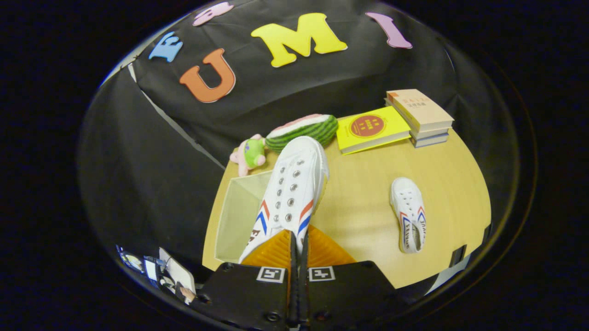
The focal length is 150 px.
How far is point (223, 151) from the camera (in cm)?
94.8
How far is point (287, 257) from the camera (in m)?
0.08
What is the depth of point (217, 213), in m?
0.55
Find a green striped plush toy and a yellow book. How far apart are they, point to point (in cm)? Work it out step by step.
Green striped plush toy: at (315, 125), depth ≈ 49.4 cm
Yellow book: at (375, 128), depth ≈ 47.2 cm
Difference across the image ≈ 22.0 cm
Depth difference = 49.4 - 47.2 = 2.2 cm
Total distance = sqrt(difference across the image^2 + depth difference^2) = sqrt(22.0^2 + 2.2^2) = 22.1 cm
